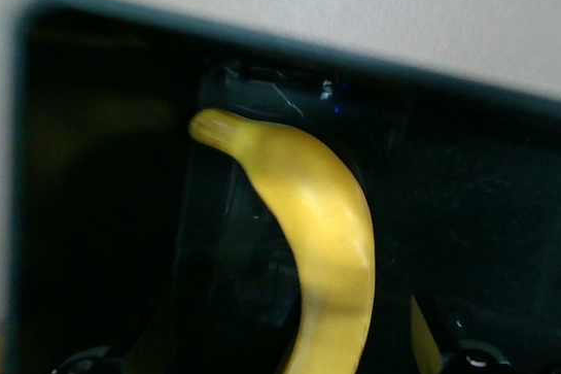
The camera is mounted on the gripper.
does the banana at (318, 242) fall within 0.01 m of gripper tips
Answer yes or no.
No.
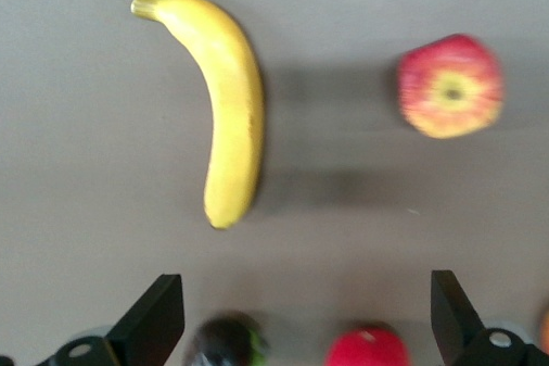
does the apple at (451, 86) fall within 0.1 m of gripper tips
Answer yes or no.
No.
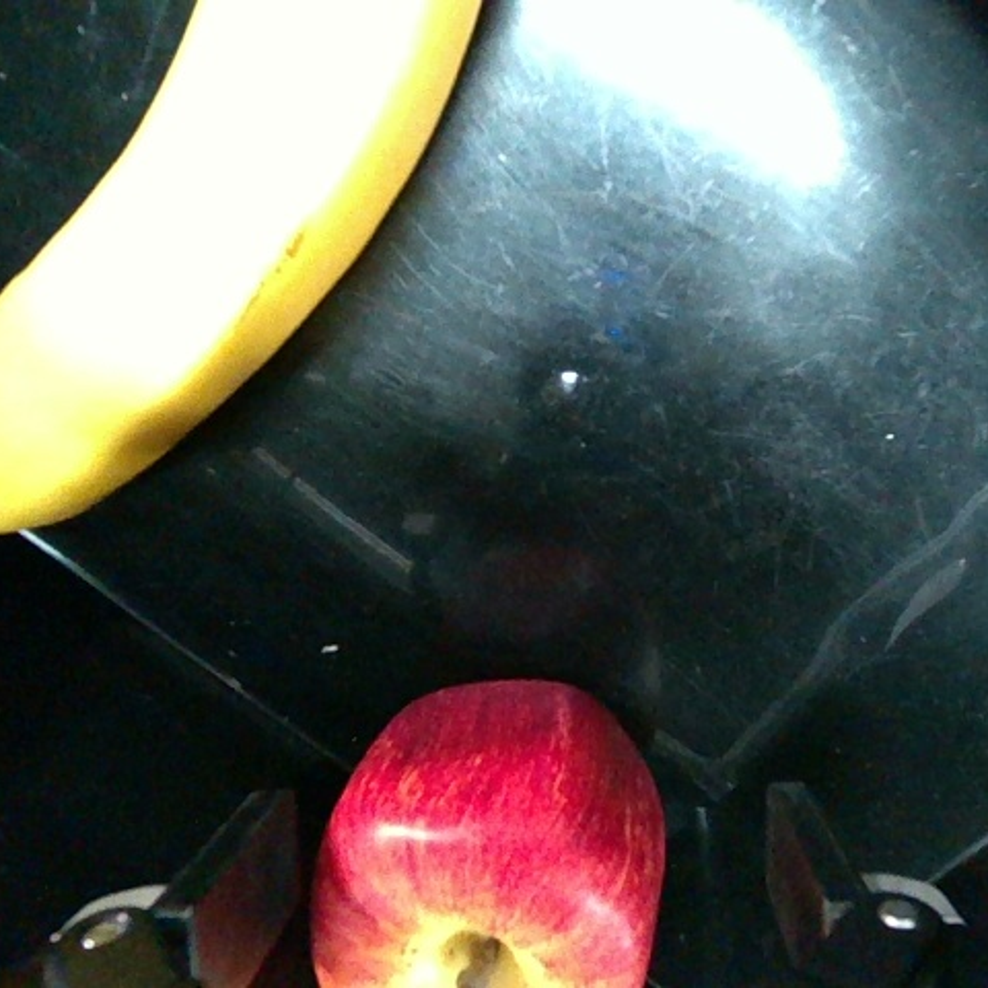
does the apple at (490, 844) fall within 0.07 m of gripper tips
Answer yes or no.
Yes.
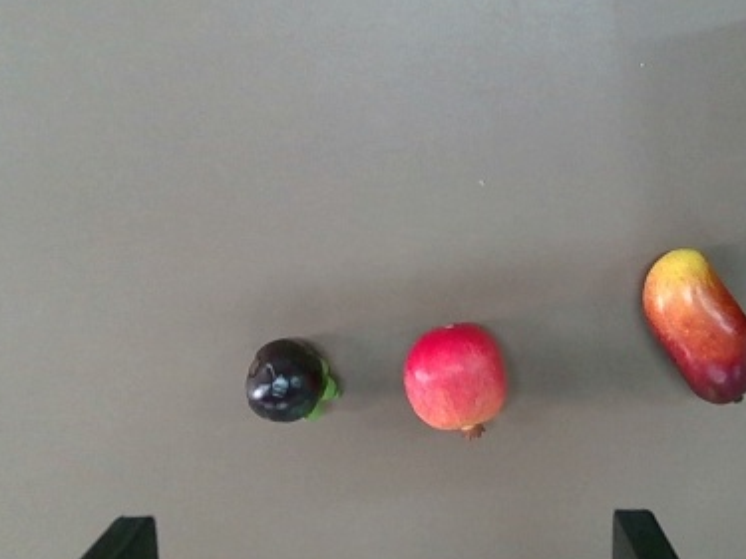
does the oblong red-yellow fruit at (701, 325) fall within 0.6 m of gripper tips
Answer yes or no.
Yes.
